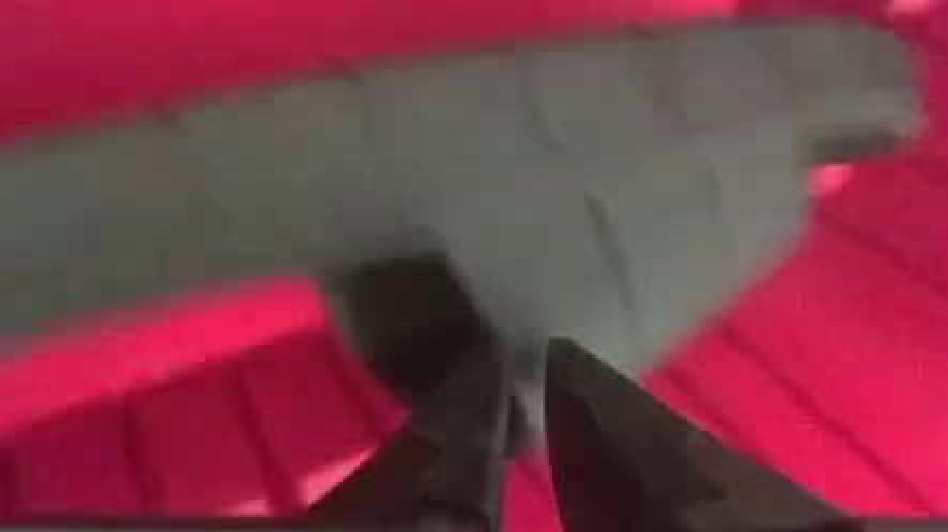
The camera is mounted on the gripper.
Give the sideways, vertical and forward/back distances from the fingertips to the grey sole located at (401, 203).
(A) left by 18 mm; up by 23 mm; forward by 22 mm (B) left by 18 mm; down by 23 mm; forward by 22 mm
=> (A)
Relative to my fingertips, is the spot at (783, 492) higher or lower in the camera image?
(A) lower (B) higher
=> (A)
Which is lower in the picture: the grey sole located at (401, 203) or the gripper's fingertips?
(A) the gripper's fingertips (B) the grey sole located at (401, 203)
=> (A)
